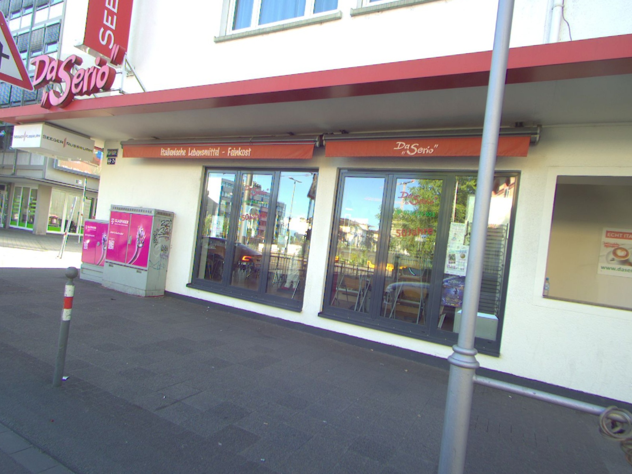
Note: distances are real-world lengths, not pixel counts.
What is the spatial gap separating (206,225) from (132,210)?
1571mm

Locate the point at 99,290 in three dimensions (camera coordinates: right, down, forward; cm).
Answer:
(-450, 107, 791)

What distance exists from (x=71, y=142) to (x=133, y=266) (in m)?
3.44

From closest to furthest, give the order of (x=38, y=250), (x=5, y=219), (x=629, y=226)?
(x=629, y=226)
(x=38, y=250)
(x=5, y=219)

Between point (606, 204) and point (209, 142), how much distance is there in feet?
22.4

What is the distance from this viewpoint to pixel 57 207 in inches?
1104

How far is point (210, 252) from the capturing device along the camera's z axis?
29.8 ft

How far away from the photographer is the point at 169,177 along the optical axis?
8.30 meters

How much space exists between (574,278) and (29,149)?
11.3m

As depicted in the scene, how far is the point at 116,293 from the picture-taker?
303 inches

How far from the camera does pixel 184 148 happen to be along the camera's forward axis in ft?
24.9

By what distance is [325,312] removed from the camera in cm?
642

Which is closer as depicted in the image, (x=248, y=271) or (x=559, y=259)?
(x=559, y=259)

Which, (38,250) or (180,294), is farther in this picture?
(38,250)

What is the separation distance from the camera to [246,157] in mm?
6881

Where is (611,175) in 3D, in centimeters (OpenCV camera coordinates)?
(353, -70, 484)

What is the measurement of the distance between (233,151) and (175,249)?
8.12 ft

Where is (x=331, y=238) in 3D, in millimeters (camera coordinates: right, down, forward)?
(262, 23, 6530)

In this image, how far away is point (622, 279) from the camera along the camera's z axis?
632cm

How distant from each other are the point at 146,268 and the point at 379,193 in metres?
9.55

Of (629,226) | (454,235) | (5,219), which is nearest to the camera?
(454,235)

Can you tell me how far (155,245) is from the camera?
7.71m

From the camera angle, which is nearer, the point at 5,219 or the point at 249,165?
the point at 249,165
